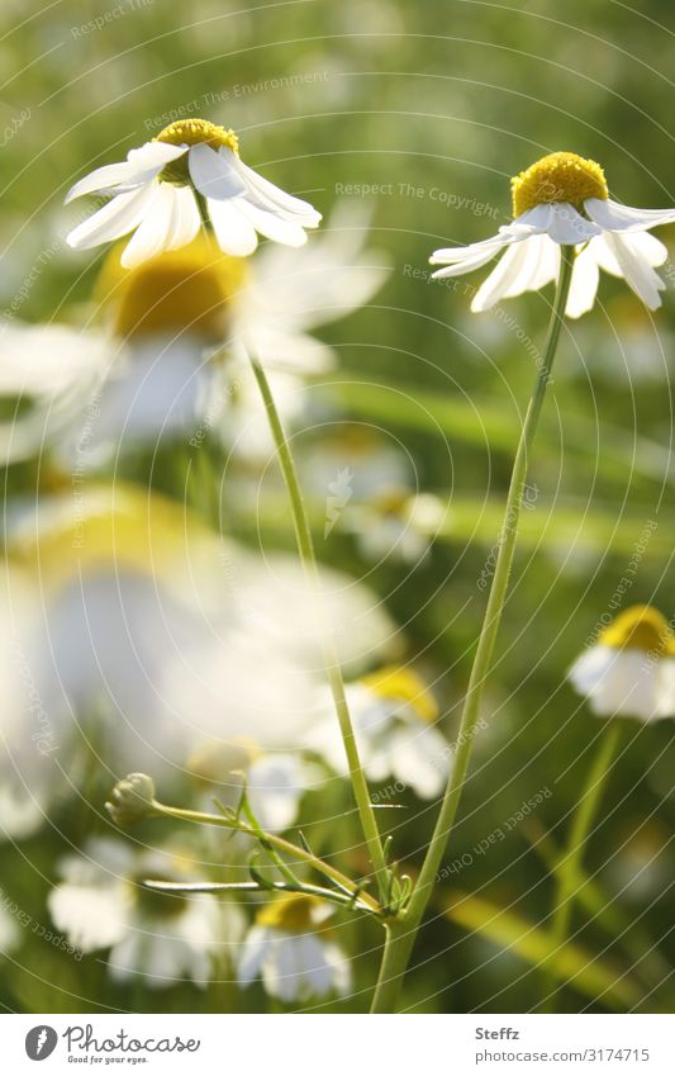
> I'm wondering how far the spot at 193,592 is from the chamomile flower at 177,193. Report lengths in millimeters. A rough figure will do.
Approx. 54 mm.
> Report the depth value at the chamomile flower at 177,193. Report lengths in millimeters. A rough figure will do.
Approx. 152 mm.
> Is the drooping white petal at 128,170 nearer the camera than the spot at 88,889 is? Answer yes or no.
Yes.
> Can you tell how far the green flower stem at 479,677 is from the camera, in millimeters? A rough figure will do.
Approx. 138 mm.
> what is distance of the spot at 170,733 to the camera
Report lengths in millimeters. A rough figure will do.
Approx. 195 mm.
